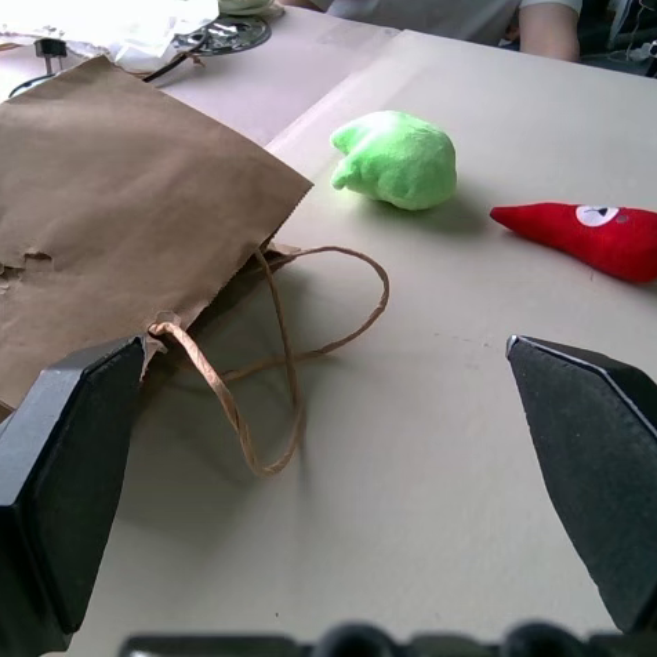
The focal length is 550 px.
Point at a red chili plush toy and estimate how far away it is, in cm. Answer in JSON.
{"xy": [632, 243], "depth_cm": 31.7}
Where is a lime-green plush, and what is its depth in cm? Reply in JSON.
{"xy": [399, 160], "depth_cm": 35.3}
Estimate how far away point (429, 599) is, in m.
0.20
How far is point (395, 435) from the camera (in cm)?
24.3
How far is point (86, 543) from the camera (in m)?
0.07
